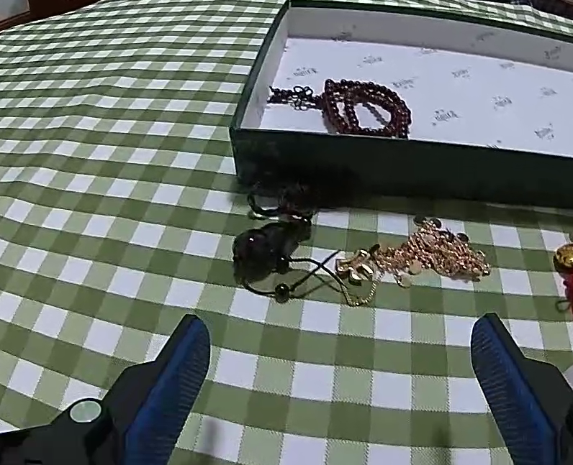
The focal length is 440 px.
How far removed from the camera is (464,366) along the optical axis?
157 mm

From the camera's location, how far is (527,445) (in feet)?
0.23

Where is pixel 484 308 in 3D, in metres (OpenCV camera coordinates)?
(0.084, 0.034, 0.175)

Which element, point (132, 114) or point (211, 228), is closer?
point (211, 228)

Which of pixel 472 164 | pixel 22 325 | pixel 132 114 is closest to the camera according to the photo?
pixel 22 325

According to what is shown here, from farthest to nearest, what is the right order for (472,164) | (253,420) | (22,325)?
(472,164) > (22,325) > (253,420)

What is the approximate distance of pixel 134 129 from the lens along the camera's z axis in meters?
0.27

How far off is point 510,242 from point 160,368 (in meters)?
0.18

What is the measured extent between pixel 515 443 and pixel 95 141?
10.80 inches

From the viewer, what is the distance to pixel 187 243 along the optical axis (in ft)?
0.67

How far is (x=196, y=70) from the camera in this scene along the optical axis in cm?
32.9

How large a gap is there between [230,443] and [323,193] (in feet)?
0.43

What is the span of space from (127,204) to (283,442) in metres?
0.14

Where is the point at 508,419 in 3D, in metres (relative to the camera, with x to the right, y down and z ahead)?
(0.047, 0.042, 0.082)

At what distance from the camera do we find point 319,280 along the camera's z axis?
0.19 m

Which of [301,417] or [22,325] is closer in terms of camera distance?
[301,417]

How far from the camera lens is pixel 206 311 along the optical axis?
0.18 m

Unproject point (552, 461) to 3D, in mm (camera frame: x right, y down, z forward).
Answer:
(46, 42, 61)

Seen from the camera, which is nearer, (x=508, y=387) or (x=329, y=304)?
(x=508, y=387)

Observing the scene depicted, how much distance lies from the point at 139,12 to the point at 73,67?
0.14 m

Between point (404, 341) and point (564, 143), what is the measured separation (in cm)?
20.0

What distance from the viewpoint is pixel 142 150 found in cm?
25.6

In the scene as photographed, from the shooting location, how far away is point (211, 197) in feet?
0.74
